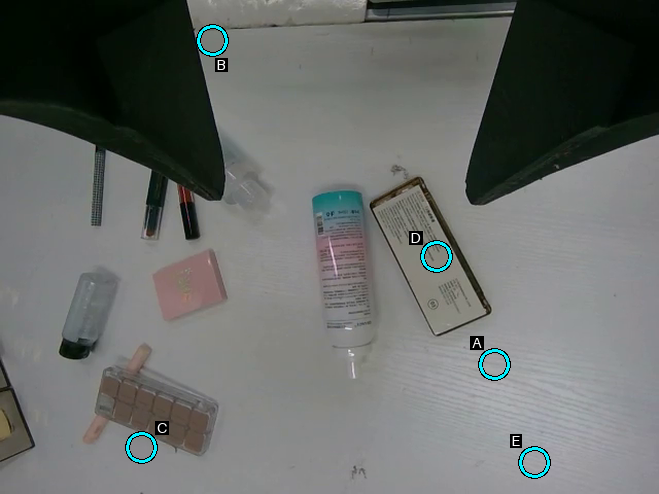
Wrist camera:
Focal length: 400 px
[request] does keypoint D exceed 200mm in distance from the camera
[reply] Yes.
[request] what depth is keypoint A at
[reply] 329mm.
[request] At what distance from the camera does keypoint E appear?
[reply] 316mm.
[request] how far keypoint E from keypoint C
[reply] 384mm.
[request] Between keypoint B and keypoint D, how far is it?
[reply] 324mm.
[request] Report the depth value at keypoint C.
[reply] 425mm.
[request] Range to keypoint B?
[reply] 425mm.
